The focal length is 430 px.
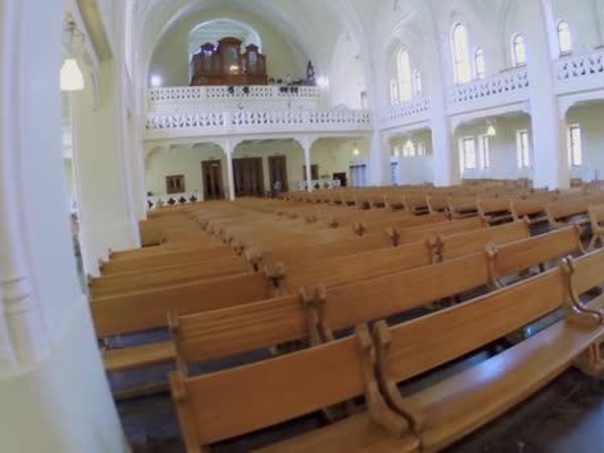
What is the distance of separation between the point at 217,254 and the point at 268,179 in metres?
21.6

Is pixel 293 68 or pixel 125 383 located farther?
pixel 293 68

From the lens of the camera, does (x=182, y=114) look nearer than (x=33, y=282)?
No

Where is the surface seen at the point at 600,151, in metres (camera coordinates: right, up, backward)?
(10.53, 2.64, -14.49)

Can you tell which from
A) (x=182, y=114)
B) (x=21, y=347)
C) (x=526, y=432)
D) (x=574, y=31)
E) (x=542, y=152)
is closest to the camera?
(x=21, y=347)

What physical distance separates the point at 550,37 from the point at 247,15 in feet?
68.4

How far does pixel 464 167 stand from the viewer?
816 inches

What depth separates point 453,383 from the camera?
224 centimetres

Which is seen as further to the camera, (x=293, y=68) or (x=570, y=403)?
(x=293, y=68)

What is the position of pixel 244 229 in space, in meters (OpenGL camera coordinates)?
(-0.92, -0.05, -7.09)

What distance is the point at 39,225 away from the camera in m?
1.83

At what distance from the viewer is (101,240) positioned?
7081 mm

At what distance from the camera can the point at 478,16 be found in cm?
1693

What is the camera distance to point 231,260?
173 inches

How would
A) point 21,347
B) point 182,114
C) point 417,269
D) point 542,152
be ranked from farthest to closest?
1. point 182,114
2. point 542,152
3. point 417,269
4. point 21,347

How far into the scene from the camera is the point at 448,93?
1536 centimetres

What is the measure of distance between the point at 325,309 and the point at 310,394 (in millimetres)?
902

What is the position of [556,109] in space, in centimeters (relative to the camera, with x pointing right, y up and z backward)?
(707, 325, -1149)

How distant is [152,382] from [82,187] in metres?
4.68

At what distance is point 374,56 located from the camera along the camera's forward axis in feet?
63.7

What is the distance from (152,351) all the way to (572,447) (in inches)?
105

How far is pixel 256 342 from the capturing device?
98.3 inches

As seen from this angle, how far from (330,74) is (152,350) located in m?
24.2
